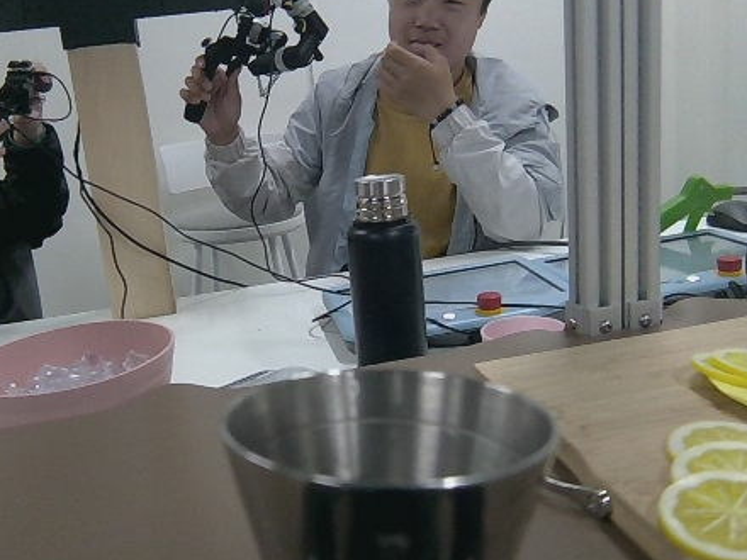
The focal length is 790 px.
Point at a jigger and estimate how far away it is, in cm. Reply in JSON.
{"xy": [352, 513], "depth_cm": 16.4}
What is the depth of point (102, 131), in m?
1.11
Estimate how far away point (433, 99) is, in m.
1.21
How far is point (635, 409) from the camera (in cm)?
45.4
